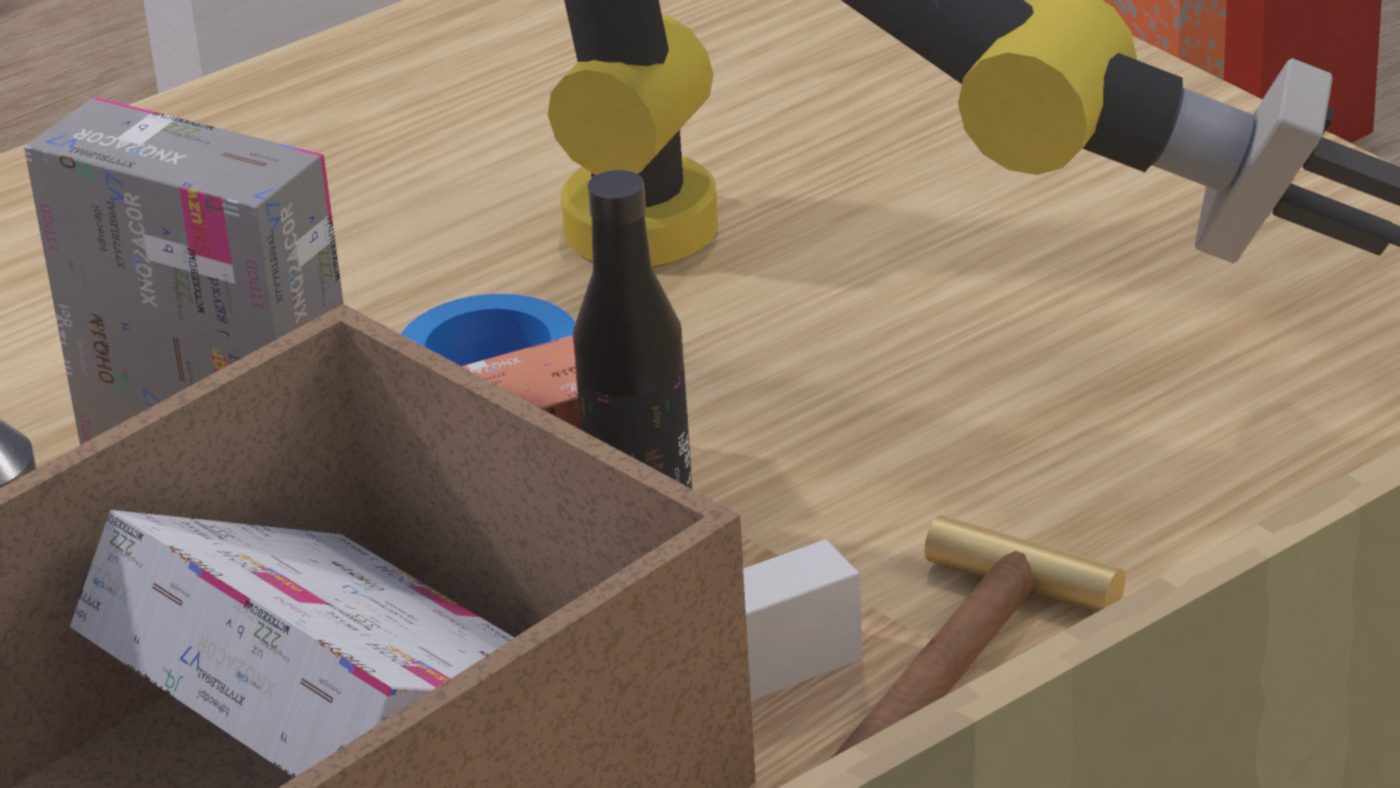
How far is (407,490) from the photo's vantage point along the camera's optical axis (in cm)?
185.7

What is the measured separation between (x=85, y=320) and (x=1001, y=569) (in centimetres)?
54.6

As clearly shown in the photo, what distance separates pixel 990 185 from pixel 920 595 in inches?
17.64

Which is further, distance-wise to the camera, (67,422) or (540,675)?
(67,422)

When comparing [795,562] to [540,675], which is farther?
[795,562]

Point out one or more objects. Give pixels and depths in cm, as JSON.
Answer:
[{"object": "bottle", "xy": [630, 338], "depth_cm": 183.7}]

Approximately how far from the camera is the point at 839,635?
1.818 meters

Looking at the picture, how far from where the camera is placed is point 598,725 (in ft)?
5.385

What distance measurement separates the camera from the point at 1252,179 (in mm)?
1921

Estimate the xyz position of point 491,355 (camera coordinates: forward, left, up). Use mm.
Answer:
(2080, 127, 23)

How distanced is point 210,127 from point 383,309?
27.5cm

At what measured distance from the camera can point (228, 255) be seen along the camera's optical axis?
1870 mm

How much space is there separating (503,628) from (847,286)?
0.415 m

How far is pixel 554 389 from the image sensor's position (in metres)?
1.928

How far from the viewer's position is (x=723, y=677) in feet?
5.582

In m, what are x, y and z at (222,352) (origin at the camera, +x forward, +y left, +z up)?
(1.914, 0.268, 0.023)

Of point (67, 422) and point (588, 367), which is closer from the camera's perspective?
point (588, 367)

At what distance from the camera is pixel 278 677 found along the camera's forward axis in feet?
5.391
